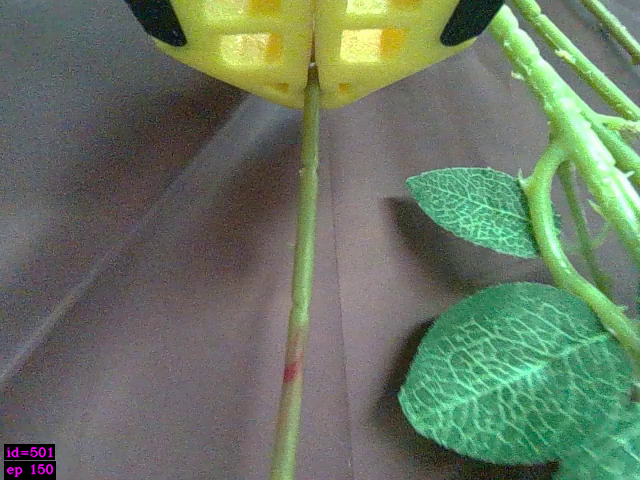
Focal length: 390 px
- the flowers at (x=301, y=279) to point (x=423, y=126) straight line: 2.4 inches
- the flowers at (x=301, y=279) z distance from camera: 3.2 inches
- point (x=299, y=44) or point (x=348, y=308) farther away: point (x=348, y=308)
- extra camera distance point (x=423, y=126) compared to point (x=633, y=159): 0.8 inches
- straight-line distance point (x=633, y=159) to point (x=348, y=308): 3.0 inches
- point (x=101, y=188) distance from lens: 3.3 inches
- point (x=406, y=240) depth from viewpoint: 3.9 inches
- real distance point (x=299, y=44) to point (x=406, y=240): 2.1 inches
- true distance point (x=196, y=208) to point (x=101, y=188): 0.8 inches
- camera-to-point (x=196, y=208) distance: 3.5 inches
